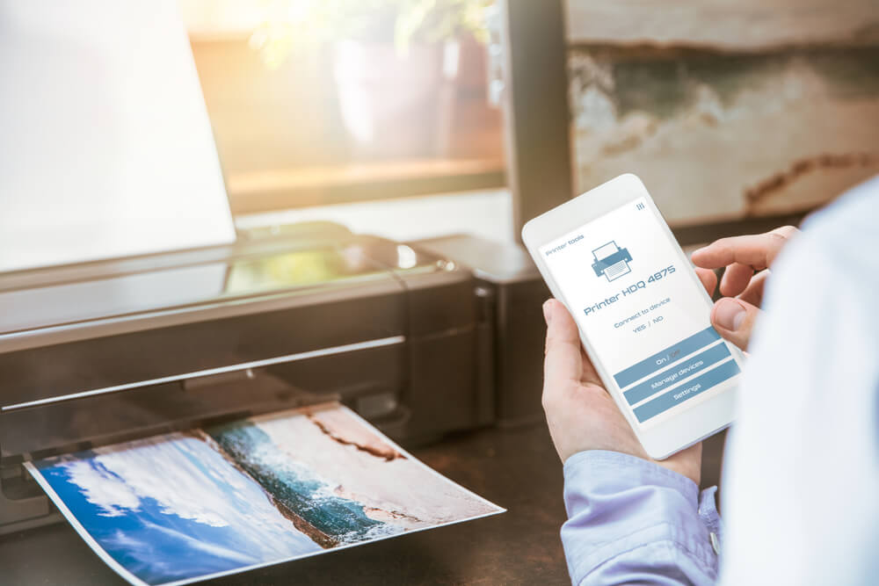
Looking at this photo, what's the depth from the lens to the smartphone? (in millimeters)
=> approx. 630 mm
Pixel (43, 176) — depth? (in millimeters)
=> approx. 782 mm
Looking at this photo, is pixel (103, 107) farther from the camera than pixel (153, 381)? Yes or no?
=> yes
